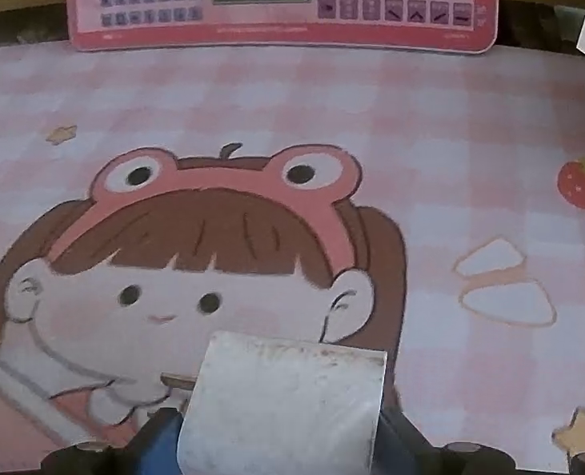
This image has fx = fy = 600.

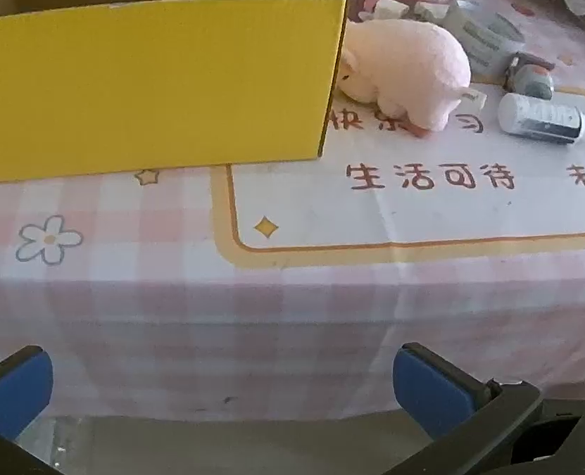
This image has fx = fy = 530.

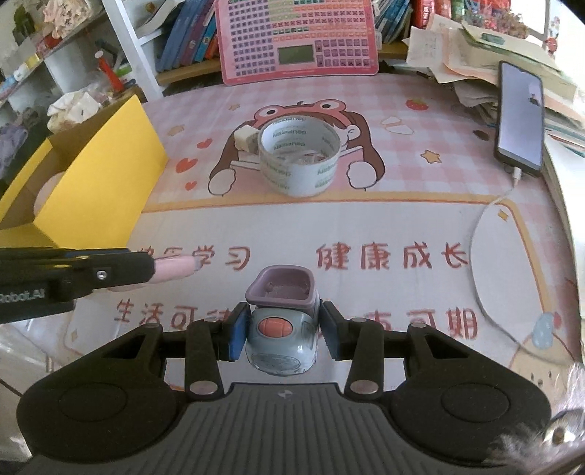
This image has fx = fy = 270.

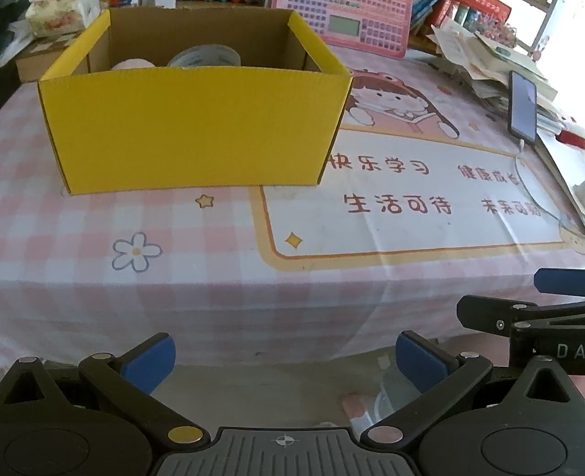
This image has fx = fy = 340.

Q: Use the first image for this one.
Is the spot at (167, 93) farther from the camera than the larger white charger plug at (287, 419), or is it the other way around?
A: The spot at (167, 93)
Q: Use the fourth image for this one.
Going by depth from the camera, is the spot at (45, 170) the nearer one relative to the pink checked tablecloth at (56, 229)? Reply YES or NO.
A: NO
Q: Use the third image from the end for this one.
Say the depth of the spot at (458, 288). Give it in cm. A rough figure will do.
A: Roughly 31 cm
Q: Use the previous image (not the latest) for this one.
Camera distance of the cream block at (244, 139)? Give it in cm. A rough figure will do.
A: Roughly 32 cm
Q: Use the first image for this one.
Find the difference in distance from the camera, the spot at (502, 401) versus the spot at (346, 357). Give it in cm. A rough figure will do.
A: Roughly 6 cm
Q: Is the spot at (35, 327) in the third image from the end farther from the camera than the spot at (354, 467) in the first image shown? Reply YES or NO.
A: YES
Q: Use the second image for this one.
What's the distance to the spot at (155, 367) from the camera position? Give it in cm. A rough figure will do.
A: Roughly 32 cm
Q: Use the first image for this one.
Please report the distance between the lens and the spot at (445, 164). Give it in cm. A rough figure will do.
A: Roughly 29 cm
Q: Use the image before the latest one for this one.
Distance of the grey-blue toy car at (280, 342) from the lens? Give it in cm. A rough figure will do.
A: Roughly 12 cm
